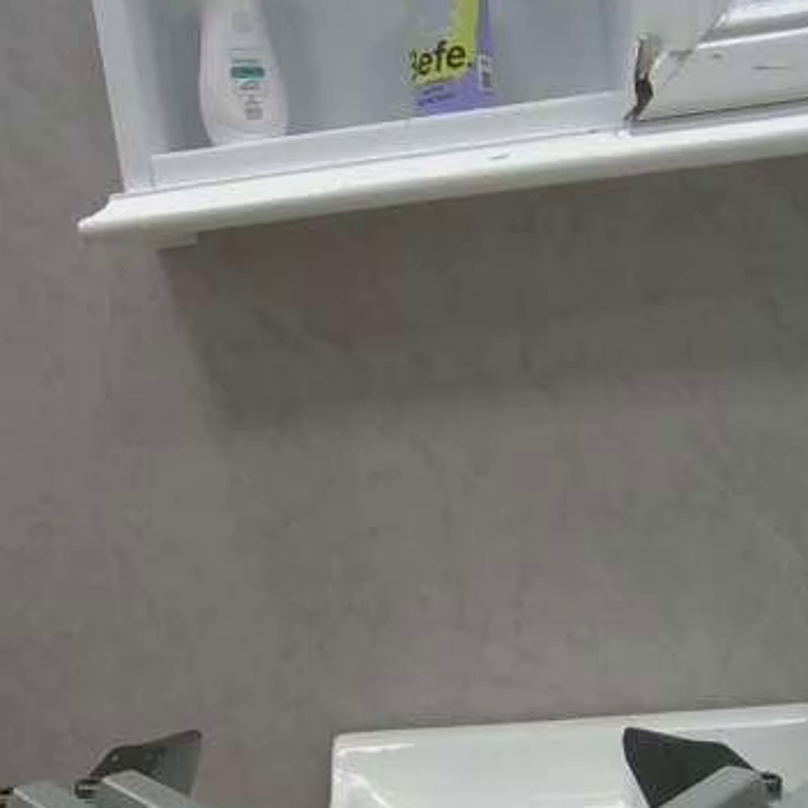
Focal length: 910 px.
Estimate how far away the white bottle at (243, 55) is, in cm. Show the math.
True size ≈ 4.1 cm
Edges: (200, 60), (274, 53)
Size in pixels = √((274 - 200)² + (60 - 53)²) = 74 px
Distance from the camera = focal length · true size / size in pixels = 910 · 4.1 / 74 = 50.4 cm
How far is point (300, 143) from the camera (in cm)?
48.4
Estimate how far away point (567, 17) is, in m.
0.54
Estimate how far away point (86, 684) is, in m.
0.70
